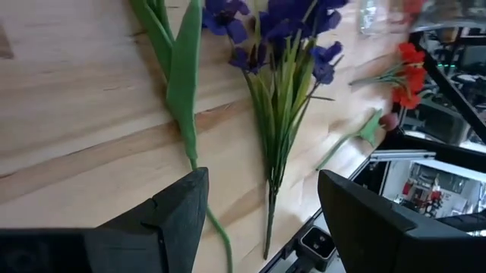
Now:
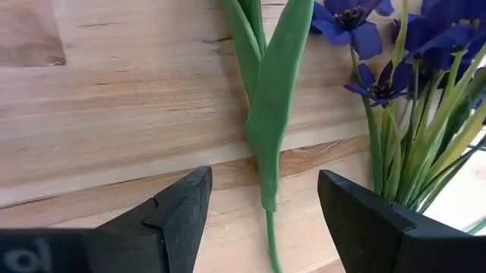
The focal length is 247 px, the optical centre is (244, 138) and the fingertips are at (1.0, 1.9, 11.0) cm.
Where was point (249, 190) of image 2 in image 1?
[175, 147]
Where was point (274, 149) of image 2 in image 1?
[190, 114]
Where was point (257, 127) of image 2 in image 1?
[175, 98]
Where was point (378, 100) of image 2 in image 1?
[251, 70]
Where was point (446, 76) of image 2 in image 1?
[286, 52]
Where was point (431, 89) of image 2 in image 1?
[282, 63]
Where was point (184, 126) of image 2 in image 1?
[118, 101]
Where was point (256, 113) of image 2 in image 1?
[173, 87]
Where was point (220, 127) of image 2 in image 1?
[146, 99]
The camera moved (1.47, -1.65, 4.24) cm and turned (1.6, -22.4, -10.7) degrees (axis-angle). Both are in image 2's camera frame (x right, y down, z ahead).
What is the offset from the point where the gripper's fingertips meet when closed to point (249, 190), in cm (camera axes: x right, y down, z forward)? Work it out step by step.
In image 1: (175, 147)
Lens distortion: small
Corrected for the turn = (175, 147) rotated by (-1.6, 22.4, 10.7) degrees = (272, 150)
Parallax in y = 150 - 190 = -40 px
Pixels from centre = 150 - 138 = 12 px
Depth = (focal length * move down - pixels from centre * move ahead) / parallax = (247 * (-1.65) - 12 * 4.24) / (-40) = (-407.55 - 50.88) / (-40) = -458.43 / (-40) = 11.5 cm
Right of the camera = (x - centre x) * depth / focal length = (249 - 244) * 11.5 / 247 = 0.2 cm
Down from the camera = (y - centre y) * depth / focal length = (190 - 138) * 11.5 / 247 = 2.4 cm
From the fingertips = (right, down, depth) - fingertips = (0.2, 2.4, 11.5) - (1.0, 1.9, 11.0) = (-0.8, 0.5, 0.5) cm
Between the fingers? yes
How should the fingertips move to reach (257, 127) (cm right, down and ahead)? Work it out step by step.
In image 1: (175, 98)
Lens distortion: small
Corrected for the turn = (175, 98) rotated by (-1.6, 22.4, 10.7) degrees = (281, 103)
Parallax in x = 281 - 257 = 24 px
Pixels from centre = 281 - 244 = 37 px
Depth = (focal length * move right - pixels from centre * move ahead) / parallax = (247 * 1.47 - 37 * 4.24) / 24 = (363.09 - 156.88) / 24 = 206.21 / 24 = 8.6 cm
Right of the camera = (x - centre x) * depth / focal length = (257 - 244) * 8.6 / 247 = 0.5 cm
Down from the camera = (y - centre y) * depth / focal length = (127 - 138) * 8.6 / 247 = -0.4 cm
From the fingertips = (right, down, depth) - fingertips = (0.5, -0.4, 8.6) - (1.0, 1.9, 11.0) = (-0.5, -2.3, -2.4) cm
Between the fingers? no
